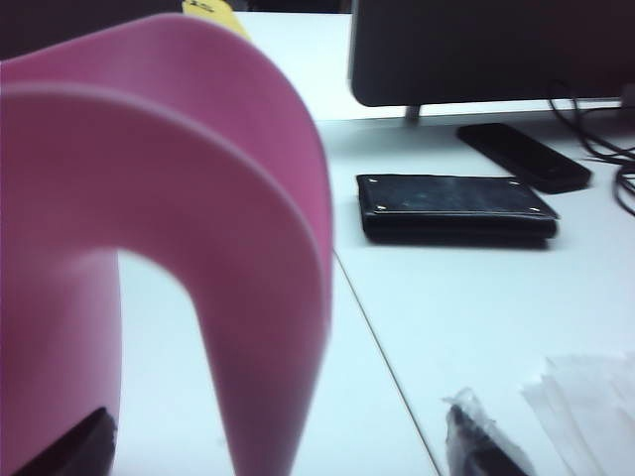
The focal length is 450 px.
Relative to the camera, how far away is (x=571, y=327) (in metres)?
0.325

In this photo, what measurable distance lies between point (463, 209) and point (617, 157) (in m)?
0.309

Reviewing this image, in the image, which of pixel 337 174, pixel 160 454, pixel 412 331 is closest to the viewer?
pixel 160 454

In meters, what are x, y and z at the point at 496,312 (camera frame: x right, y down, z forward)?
(0.127, 0.056, 0.333)

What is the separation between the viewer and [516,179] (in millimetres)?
448

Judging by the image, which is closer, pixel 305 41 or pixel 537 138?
pixel 537 138

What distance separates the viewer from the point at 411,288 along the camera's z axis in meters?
0.351

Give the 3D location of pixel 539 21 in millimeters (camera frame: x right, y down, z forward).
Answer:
(284, -283, 596)

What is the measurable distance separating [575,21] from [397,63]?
10.15 inches

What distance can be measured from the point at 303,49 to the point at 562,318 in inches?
30.16

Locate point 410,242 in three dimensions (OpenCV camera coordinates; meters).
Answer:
(0.077, 0.005, 0.398)

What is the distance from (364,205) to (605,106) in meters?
0.550

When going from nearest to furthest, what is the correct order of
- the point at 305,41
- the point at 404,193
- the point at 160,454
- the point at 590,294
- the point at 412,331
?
the point at 160,454 < the point at 412,331 < the point at 590,294 < the point at 404,193 < the point at 305,41

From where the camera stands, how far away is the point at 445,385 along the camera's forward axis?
0.917 feet

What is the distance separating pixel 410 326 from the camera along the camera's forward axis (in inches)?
12.49

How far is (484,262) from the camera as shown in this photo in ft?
1.253

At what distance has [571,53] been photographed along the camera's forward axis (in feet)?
2.083

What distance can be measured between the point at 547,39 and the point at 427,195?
14.51 inches

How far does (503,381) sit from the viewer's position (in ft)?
0.930

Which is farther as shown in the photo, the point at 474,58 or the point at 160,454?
the point at 474,58

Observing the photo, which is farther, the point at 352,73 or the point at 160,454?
the point at 352,73

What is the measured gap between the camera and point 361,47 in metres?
0.554

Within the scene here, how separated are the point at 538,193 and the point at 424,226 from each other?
175 mm
